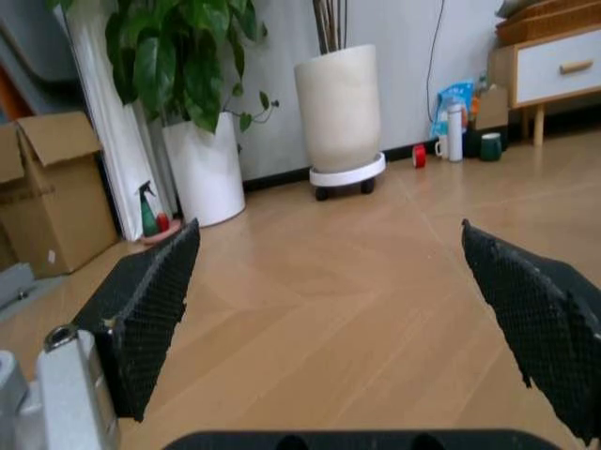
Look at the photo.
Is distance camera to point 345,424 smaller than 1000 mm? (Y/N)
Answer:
Y
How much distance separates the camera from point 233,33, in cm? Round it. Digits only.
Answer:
159
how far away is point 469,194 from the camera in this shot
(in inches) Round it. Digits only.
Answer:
47
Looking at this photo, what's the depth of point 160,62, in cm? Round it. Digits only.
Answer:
131
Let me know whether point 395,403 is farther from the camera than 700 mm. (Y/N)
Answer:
N
